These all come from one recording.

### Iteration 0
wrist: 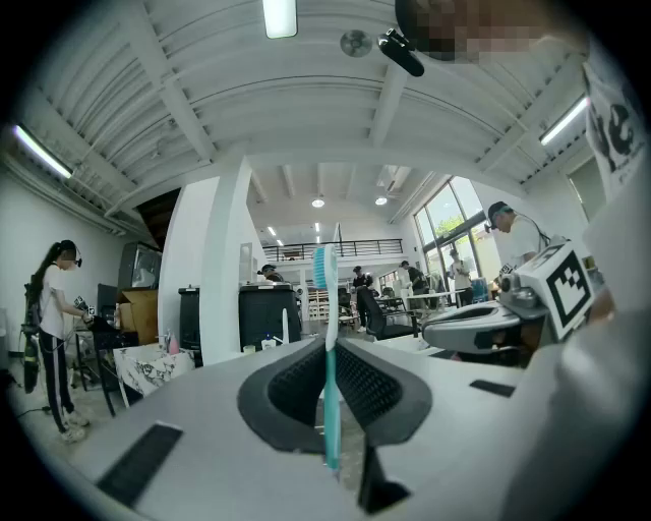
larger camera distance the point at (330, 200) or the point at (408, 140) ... The point at (330, 200)
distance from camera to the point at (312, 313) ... 639 cm
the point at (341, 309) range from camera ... 397 cm

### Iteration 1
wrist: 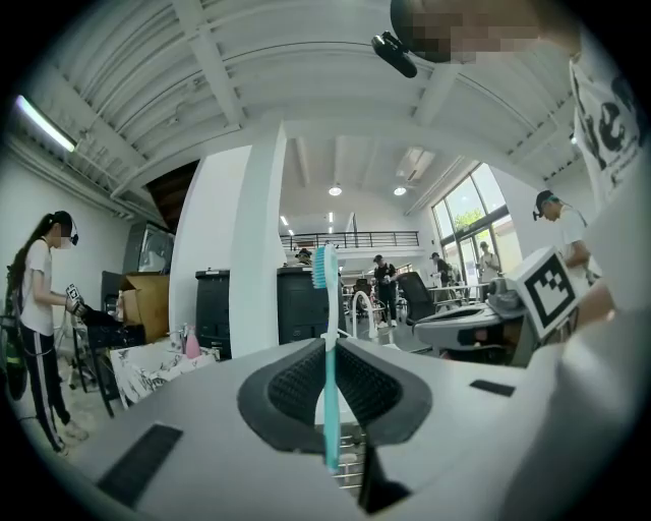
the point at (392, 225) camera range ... 680 cm
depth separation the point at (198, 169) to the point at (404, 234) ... 551 cm
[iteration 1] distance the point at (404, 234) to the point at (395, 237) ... 61 cm
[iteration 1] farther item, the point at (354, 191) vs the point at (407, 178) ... The point at (354, 191)
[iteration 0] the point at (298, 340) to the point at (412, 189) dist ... 631 cm
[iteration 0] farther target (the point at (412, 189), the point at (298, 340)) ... The point at (412, 189)
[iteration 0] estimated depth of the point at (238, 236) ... 128 cm
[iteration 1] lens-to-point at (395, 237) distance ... 662 cm
